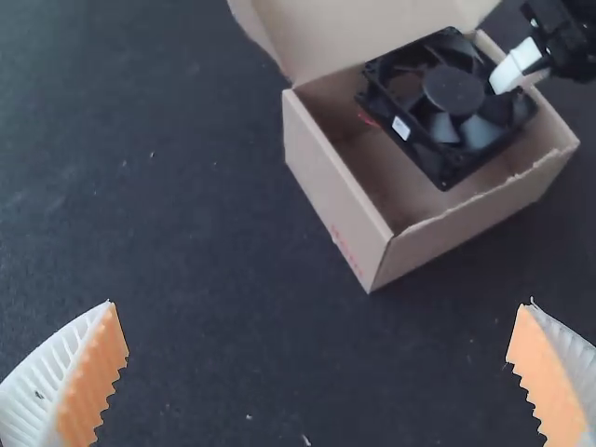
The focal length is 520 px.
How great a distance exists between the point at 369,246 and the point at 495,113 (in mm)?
121

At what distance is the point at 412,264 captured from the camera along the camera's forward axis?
35.9 cm

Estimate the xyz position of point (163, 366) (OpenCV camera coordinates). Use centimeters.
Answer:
(-10.9, 9.3, 33.2)

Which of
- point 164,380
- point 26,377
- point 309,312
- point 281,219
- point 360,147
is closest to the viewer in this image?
point 26,377

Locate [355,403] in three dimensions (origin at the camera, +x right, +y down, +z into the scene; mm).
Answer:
(23, 115, 328)

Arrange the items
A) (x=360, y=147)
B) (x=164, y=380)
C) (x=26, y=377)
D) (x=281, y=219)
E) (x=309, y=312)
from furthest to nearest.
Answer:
(x=360, y=147) > (x=281, y=219) > (x=309, y=312) > (x=164, y=380) > (x=26, y=377)

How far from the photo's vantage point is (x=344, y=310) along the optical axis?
1.172ft

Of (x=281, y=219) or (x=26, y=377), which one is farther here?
(x=281, y=219)

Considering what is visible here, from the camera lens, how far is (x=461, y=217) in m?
0.322

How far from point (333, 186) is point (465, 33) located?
167 millimetres

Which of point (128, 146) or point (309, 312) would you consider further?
point (128, 146)

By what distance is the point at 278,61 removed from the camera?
32.3 centimetres

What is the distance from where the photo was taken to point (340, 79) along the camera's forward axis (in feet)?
1.143

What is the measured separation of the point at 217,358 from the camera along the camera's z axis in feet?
1.105

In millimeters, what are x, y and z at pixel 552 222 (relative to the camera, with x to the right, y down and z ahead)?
(198, -9, 399)

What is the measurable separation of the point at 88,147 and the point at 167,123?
7.6 cm

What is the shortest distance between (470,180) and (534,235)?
0.233 ft

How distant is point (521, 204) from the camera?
15.11 inches

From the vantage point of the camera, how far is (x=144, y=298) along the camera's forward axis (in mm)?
352

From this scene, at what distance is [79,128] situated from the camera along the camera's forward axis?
41.7cm

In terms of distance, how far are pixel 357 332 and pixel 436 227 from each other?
9.4 cm

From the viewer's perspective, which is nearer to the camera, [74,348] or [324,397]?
[74,348]

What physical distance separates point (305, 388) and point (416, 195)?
0.173 meters
